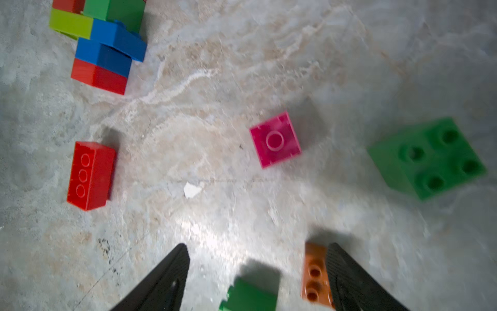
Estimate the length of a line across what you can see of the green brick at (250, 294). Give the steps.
Physical size ≈ 4.2 cm
Edge pixels: (226, 294), (274, 294)
Size in the image = 274 - 226 = 48 px
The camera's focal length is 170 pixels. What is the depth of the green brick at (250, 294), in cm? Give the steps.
Distance = focal length * physical size / size in the image = 170 * 4.2 / 48 = 14.9 cm
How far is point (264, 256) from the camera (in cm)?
15.8
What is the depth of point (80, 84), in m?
0.209
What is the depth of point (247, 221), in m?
0.163
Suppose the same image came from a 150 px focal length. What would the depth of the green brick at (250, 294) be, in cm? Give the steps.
Distance = focal length * physical size / size in the image = 150 * 4.2 / 48 = 13.1 cm
